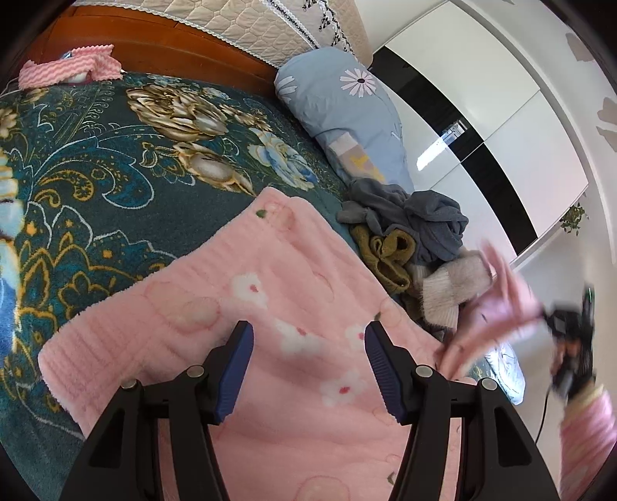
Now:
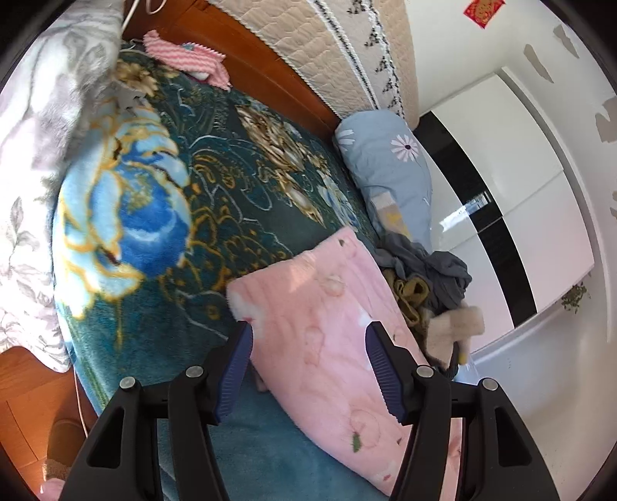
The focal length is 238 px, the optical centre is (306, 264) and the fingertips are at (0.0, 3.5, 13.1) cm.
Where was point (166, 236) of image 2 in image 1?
out of view
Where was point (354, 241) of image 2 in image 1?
[288, 203]
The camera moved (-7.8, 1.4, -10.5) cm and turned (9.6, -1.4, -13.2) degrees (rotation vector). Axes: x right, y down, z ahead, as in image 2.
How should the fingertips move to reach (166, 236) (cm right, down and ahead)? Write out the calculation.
Match in image 1: out of view, so can't triangulate
Estimated depth ≈ 14.1 cm
Right of the camera ≈ -9.6 cm
Down from the camera ≈ -1.9 cm
From the fingertips = (right, down, depth) - fingertips = (-9.6, -1.9, 14.1) - (0.0, 3.5, 13.1) = (-9.6, -5.4, 1.0) cm
Between the fingers? no
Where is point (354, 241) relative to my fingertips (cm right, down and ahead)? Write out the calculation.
Match in image 1: (288, 203)
Lens distortion: small
Without the rotation = (288, 203) rotated by (-9.6, 1.4, 13.2) degrees = (304, 242)
Shift in x = 304 - 354 = -50 px
Pixels from centre = 304 - 306 = -2 px
Depth = (focal length * move right - pixels from centre * move ahead) / shift = (238 * (-7.8) - (-2) * (-10.5)) / (-50) = (-1856.4 - 21) / (-50) = -1877.4 / (-50) = 37.5 cm
Right of the camera ≈ 7.8 cm
Down from the camera ≈ -3.8 cm
From the fingertips = (right, down, depth) - fingertips = (7.8, -3.8, 37.5) - (0.0, 3.5, 13.1) = (7.8, -7.3, 24.4) cm
Between the fingers? no
